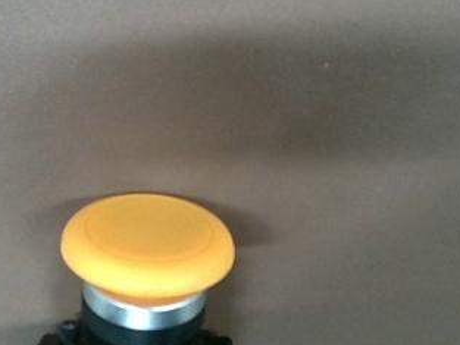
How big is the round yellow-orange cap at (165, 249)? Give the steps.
Real size ≈ 3.8 cm
Edges: (61, 242), (233, 255)
Size in pixels = √((233 - 61)² + (255 - 242)²) = 172 px
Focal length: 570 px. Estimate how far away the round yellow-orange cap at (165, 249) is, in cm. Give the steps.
Distance = focal length × real size / size in pixels = 570 × 3.8 / 172 = 12.6 cm
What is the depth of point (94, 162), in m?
0.143
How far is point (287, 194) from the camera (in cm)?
14.5
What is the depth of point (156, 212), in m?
0.133
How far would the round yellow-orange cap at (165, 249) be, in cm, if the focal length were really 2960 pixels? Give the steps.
Distance = focal length × real size / size in pixels = 2960 × 3.8 / 172 = 65.4 cm
